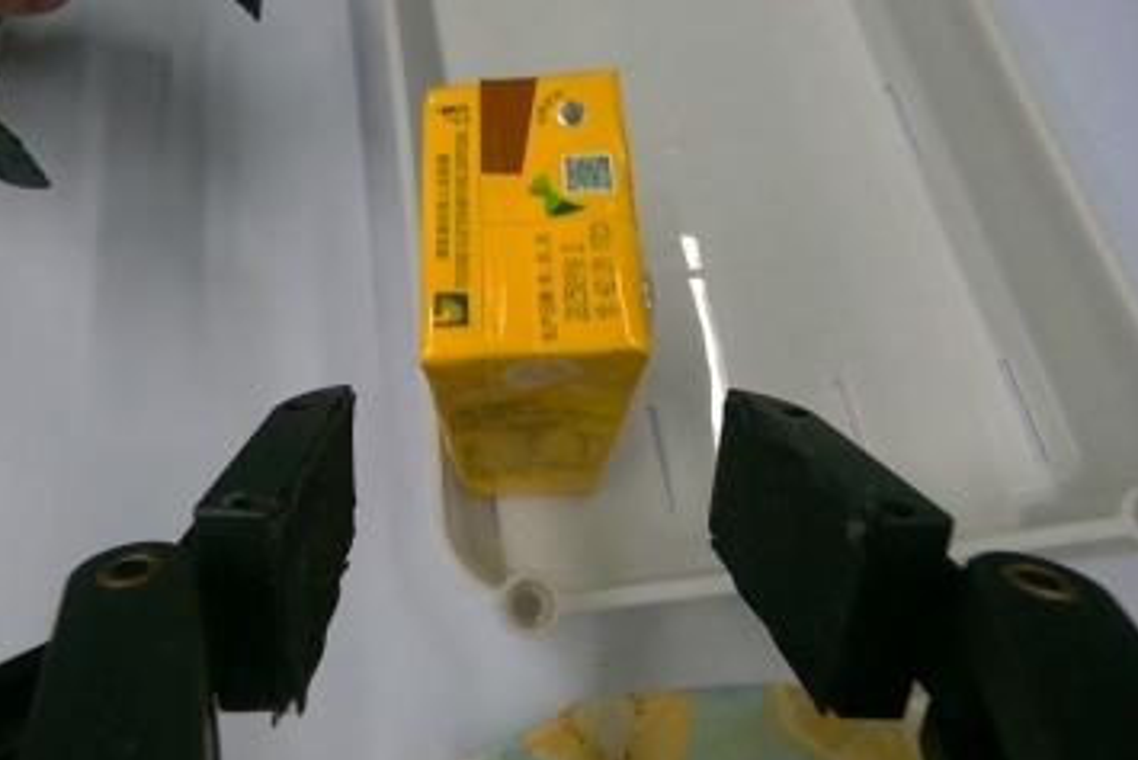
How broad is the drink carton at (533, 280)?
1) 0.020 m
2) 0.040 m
2
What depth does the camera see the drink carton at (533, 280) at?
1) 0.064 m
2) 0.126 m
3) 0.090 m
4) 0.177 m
2
